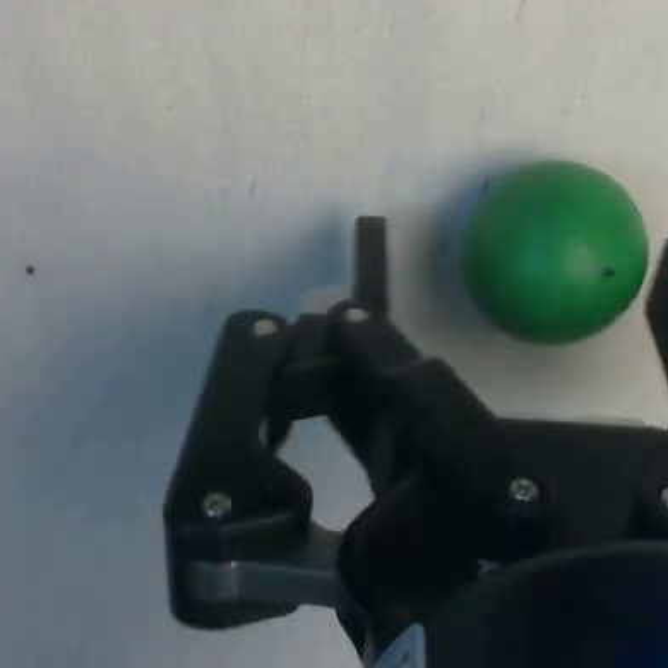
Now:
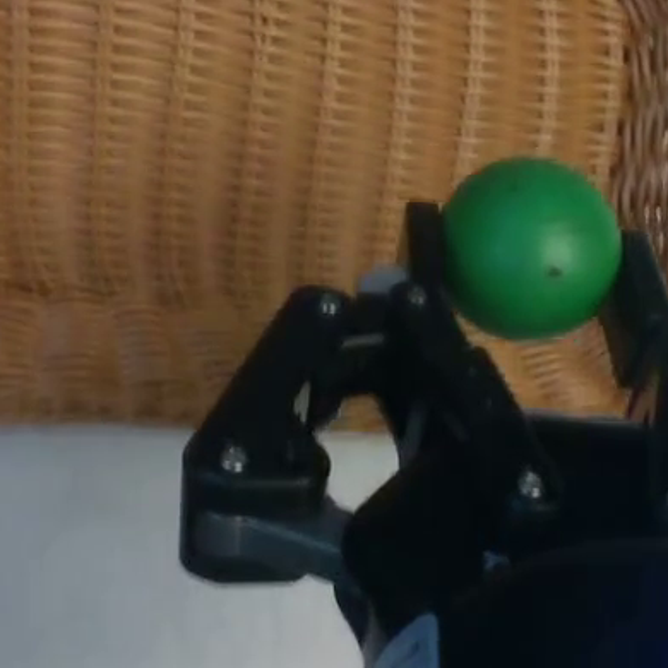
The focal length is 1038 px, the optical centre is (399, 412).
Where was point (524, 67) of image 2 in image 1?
out of view
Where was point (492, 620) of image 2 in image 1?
on the gripper
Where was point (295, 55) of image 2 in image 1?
out of view
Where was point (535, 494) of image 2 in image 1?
moved
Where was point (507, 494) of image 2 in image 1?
moved
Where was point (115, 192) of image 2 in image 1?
out of view
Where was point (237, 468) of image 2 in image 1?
moved
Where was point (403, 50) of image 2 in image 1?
out of view
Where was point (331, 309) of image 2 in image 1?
moved
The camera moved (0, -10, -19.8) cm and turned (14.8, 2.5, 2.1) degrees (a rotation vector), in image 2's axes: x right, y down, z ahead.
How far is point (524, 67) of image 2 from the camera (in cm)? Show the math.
Same point in image 1: out of view, so can't triangulate
Depth: about 37.7 cm
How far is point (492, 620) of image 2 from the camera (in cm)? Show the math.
Same point in image 1: it moves with the camera, so can't triangulate
Depth: about 11.9 cm
